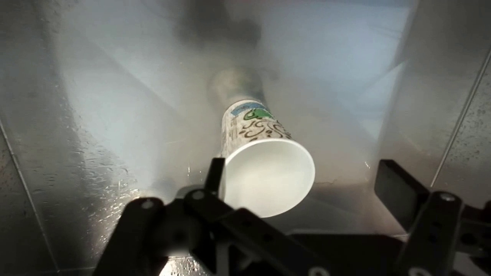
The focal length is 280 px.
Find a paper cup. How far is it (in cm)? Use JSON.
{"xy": [270, 169], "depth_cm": 25.7}
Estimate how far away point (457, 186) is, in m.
0.456
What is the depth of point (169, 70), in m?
0.298
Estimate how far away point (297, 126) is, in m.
0.360
